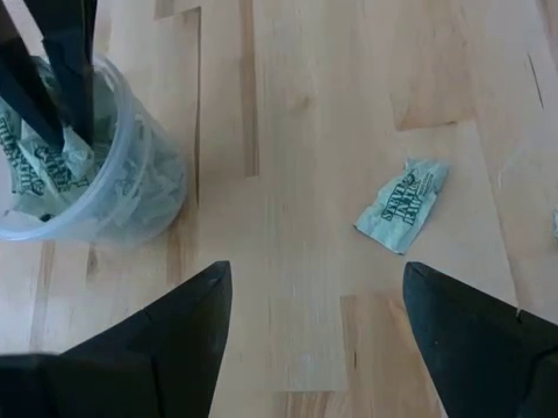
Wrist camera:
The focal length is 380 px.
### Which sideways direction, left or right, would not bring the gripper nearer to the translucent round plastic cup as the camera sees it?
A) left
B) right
B) right

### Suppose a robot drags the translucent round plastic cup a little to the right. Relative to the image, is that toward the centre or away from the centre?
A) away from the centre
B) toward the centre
B) toward the centre

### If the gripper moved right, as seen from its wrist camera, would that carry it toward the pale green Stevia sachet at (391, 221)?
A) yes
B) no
A) yes

